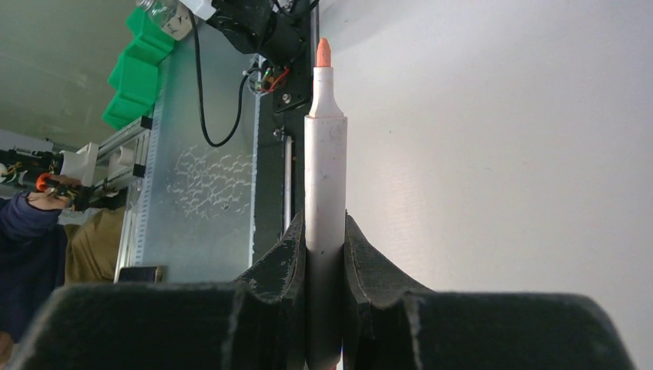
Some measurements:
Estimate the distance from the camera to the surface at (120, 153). The depth is 33 inches.
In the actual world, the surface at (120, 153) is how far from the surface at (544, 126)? Estimated: 36 inches.
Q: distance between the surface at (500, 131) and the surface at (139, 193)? Roughly 29 inches in a straight line.
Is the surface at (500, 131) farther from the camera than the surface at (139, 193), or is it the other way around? The surface at (139, 193) lies farther out.
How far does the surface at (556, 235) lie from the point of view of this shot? I'd estimate 11 inches.
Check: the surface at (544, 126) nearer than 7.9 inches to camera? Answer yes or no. No
